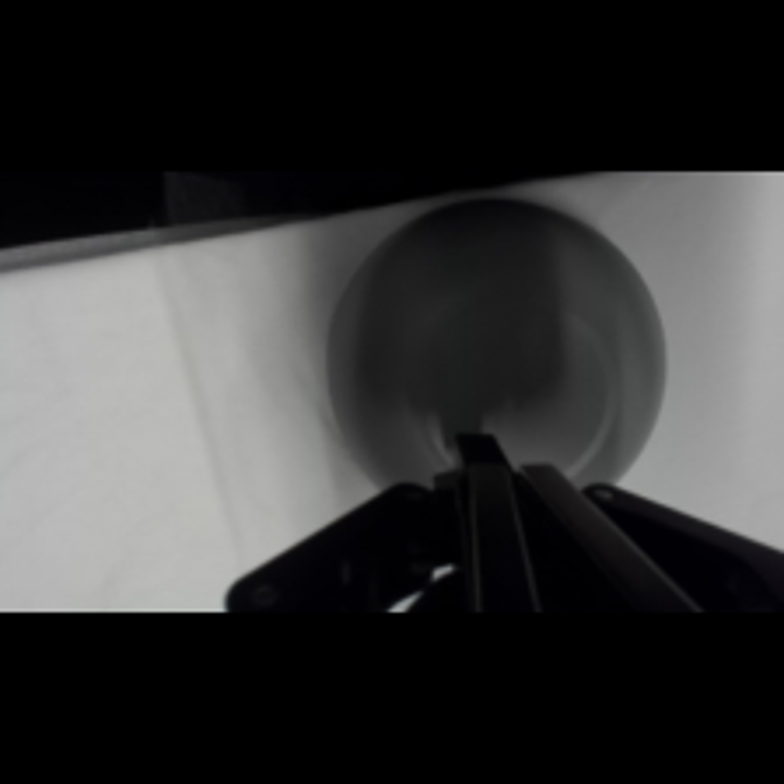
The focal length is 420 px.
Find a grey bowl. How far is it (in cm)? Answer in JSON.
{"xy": [516, 323], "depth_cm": 17.3}
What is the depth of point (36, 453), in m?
0.240
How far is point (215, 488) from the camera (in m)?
0.247
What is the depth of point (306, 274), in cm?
21.8
